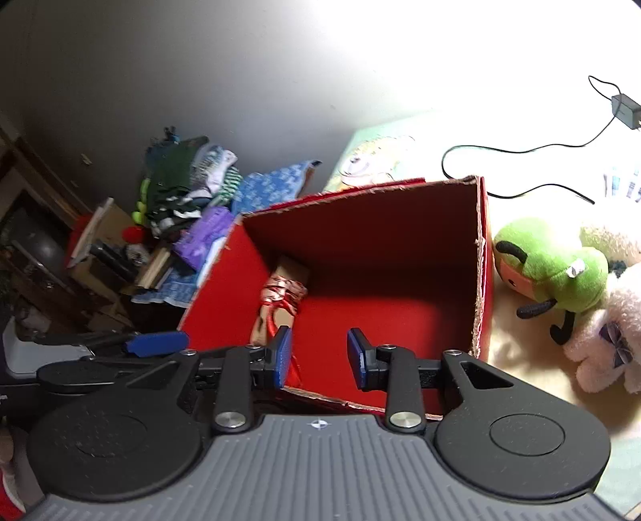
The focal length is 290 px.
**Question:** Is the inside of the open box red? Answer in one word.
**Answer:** Yes

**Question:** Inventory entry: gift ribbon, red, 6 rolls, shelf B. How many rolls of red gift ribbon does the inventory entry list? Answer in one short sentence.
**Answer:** The entry lists 6 rolls of red gift ribbon.

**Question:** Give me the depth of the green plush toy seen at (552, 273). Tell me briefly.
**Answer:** Maybe 0.188 m.

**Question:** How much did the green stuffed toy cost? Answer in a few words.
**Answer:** The photo can't tell.

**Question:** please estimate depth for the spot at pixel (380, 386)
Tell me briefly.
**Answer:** 0.098 m or so.

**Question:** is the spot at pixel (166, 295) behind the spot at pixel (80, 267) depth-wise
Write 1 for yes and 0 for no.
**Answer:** 0

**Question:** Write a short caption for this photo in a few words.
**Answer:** Gripper facing an open box beside soft toys

